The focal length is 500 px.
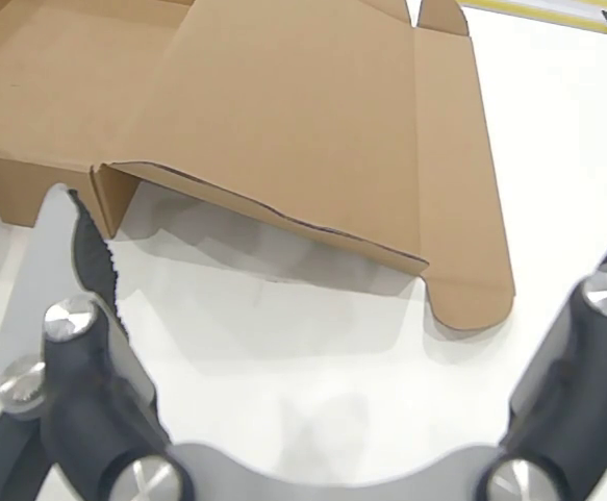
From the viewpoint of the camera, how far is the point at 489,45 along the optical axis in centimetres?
49.7

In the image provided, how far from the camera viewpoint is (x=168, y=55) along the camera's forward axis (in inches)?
13.07

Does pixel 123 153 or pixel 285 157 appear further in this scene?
pixel 285 157

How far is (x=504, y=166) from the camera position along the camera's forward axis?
0.399 meters

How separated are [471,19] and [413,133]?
0.230 metres

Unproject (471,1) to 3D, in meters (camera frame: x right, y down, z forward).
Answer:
(0.772, -1.135, 2.099)

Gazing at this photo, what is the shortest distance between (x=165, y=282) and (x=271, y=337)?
0.073 meters

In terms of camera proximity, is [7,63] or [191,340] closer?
[191,340]

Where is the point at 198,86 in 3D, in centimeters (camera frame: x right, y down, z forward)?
(-7.0, -10.8, 32.4)

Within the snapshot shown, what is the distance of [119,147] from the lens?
28.3cm

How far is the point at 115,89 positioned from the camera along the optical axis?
1.311ft

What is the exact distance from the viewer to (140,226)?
13.16 inches

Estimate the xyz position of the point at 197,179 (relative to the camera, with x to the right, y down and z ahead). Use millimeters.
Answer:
(-56, -37, 265)

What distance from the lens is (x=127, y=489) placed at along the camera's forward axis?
0.061 m

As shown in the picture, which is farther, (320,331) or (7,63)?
(7,63)

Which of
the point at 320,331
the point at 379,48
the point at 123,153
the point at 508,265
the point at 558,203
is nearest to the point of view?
the point at 123,153

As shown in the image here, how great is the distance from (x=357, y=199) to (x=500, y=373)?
0.135 meters

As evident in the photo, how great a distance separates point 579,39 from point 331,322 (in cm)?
46.5

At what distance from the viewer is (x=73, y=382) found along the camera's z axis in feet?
0.249

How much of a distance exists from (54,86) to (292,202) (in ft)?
0.788

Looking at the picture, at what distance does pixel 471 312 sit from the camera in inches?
12.24

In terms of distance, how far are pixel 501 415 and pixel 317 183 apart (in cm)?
17.1

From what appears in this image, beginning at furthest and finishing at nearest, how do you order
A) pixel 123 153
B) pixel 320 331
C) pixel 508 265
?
pixel 508 265, pixel 320 331, pixel 123 153
